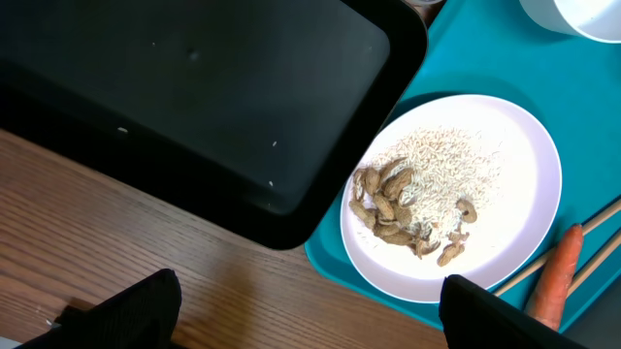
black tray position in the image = (x=194, y=97)
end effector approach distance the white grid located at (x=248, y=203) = Not in frame.
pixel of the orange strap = Not in frame.
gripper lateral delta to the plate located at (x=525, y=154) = Right: 7.0 inches.
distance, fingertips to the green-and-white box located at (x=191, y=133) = Can't see any green-and-white box.
